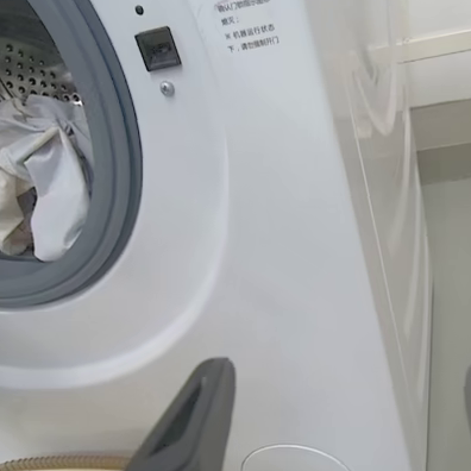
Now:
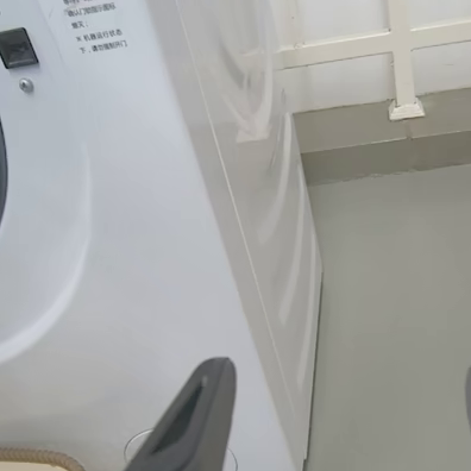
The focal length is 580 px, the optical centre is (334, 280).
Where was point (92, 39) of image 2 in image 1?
[242, 36]
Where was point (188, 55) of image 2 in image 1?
[336, 50]
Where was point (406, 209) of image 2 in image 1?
out of view
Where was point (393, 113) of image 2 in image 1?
out of view
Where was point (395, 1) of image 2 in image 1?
out of view
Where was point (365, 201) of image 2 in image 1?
out of view
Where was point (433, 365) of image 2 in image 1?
out of view
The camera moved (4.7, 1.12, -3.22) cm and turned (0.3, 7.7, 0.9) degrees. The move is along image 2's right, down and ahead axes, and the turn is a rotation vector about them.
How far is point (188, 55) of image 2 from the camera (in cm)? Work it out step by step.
Match in image 1: (336, 50)
Lens distortion: small
Without the rotation = (336, 50) rotated by (-0.3, -7.7, -0.9) degrees = (254, 52)
Disparity in x = 254 - 188 = 66 px
Pixels from centre = 254 - 334 = -80 px
Depth = (focal length * move right - pixels from centre * move ahead) / disparity = (580 * 4.7 - (-80) * (-3.22)) / 66 = (2726 - 257.6) / 66 = 2468.4 / 66 = 37.4 cm
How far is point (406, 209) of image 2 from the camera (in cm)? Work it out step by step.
Match in image 1: out of view, so can't triangulate
Depth ~ 103.0 cm
